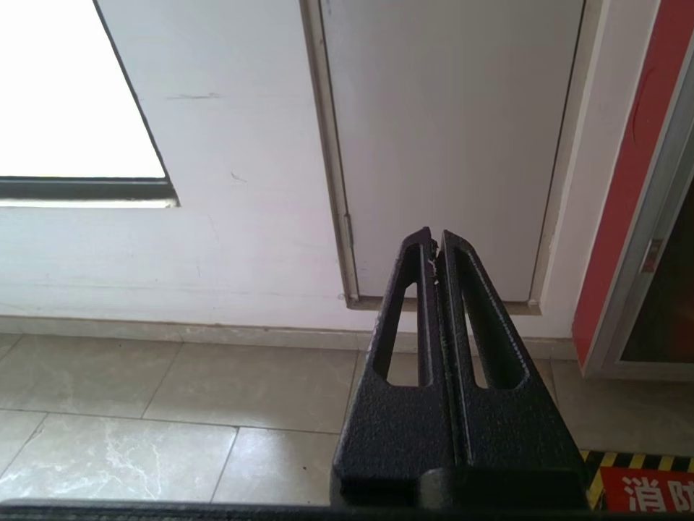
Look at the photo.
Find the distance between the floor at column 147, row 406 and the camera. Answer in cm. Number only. 148.7
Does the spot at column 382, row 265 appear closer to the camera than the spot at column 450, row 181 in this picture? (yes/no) no
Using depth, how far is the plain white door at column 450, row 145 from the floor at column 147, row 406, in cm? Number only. 117.9
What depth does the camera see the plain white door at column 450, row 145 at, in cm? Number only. 107.8
